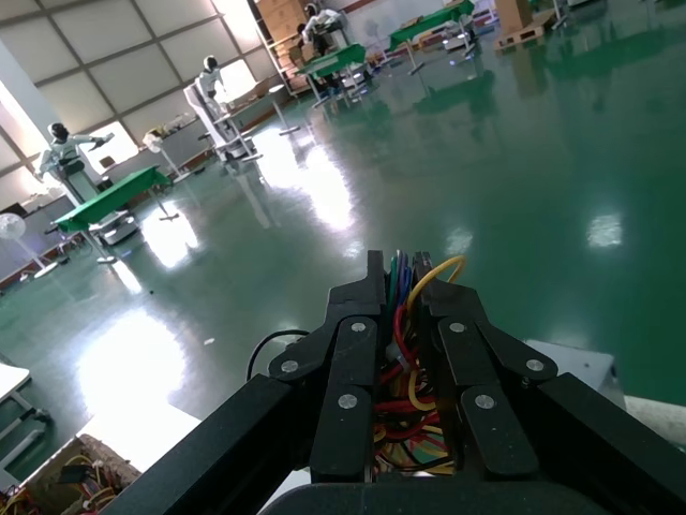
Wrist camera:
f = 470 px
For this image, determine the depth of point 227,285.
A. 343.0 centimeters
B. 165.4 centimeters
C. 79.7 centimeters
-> A.
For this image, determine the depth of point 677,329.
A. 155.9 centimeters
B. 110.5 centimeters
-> A.
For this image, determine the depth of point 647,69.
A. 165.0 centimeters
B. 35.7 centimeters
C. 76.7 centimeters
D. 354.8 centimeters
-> D.
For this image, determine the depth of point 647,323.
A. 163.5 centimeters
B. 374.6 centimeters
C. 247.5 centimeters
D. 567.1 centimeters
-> A.
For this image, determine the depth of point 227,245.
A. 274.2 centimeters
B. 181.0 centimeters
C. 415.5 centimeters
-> C.
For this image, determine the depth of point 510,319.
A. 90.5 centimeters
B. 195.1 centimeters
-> B.
